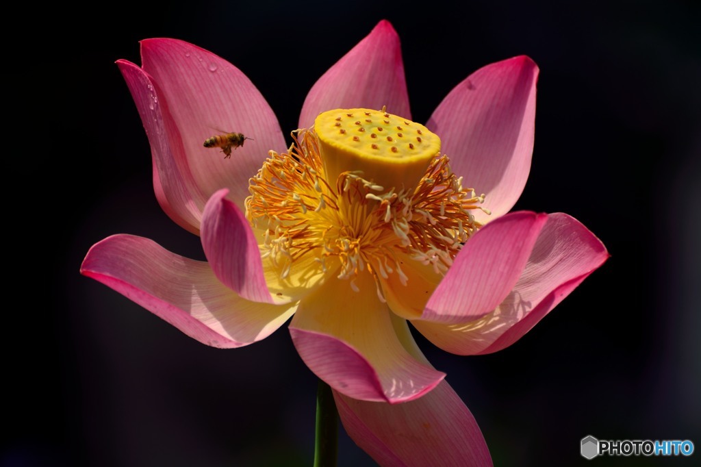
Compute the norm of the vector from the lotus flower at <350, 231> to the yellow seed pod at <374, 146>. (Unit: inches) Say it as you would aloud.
One inch
